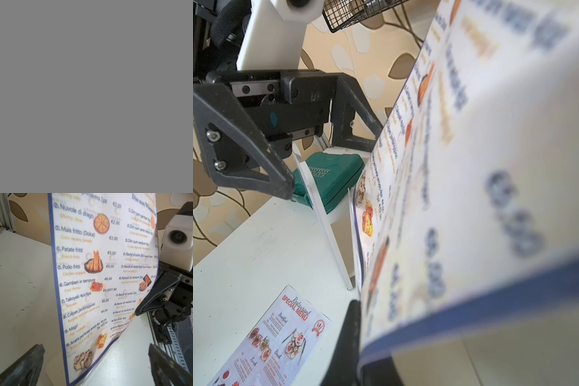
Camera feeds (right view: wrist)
- left or right for the Special Menu at x=276, y=336
- Left
- Where does the Special Menu at x=276, y=336 lie vertically with respect to the gripper's line of approach, according to the wrist camera?
- 29.5 centimetres down
- The Special Menu at x=276, y=336: how far in front of the fingers, along the direction the hand points?
- Approx. 16.5 centimetres
